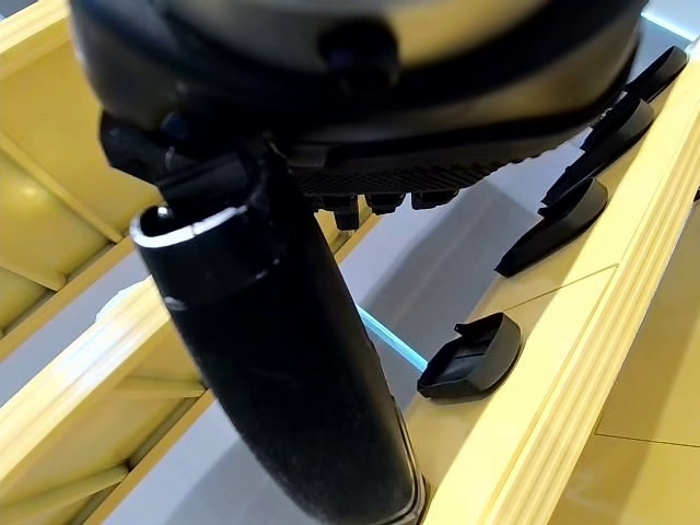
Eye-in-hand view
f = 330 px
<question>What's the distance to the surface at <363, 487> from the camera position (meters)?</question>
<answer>0.080 m.</answer>
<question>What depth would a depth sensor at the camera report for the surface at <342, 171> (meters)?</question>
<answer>0.060 m.</answer>
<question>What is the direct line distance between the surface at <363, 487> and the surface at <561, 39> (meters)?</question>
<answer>0.092 m.</answer>
